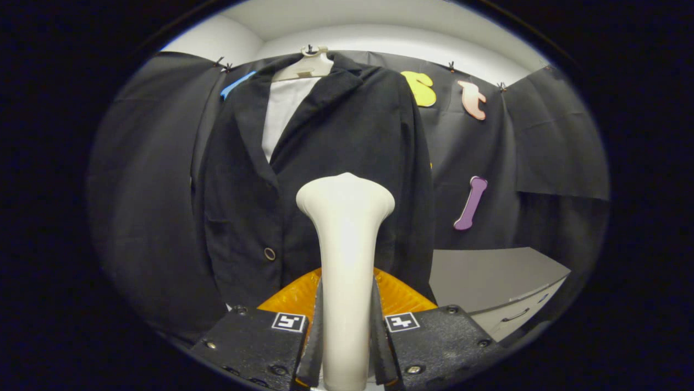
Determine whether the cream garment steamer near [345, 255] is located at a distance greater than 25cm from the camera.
No

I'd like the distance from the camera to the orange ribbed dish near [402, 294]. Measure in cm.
Approx. 8.7cm

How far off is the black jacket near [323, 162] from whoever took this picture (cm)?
Approx. 22.9cm

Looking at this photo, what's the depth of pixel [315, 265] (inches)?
Approx. 8.5in

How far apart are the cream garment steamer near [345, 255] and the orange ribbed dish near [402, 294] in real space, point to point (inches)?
Approx. 1.9in

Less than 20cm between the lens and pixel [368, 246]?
Yes

